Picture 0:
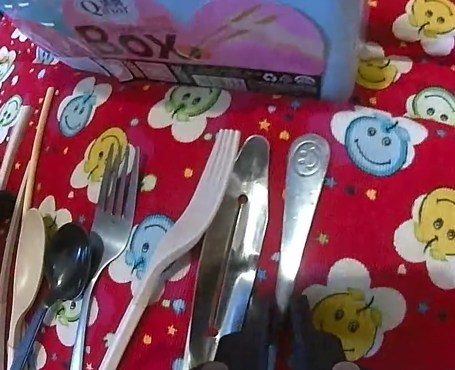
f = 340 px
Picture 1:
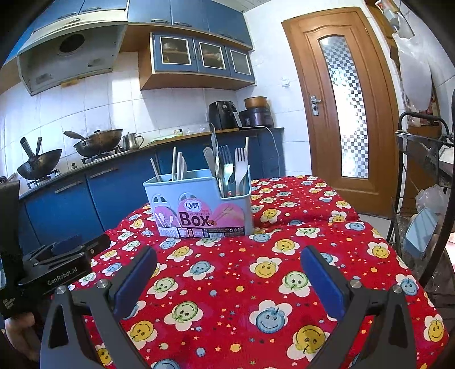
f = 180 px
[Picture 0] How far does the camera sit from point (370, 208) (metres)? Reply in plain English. Roughly 0.120 m.
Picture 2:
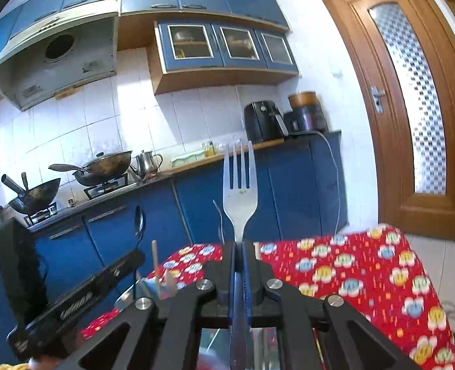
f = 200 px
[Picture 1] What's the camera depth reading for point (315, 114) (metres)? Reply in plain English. Point (315, 114) sits about 1.261 m away.
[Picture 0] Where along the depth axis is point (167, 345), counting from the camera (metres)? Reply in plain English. Close to 0.129 m.
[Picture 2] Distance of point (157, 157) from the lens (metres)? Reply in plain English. The depth is 1.122 m.
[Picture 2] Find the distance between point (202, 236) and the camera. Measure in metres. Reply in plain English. About 0.819 m from the camera.
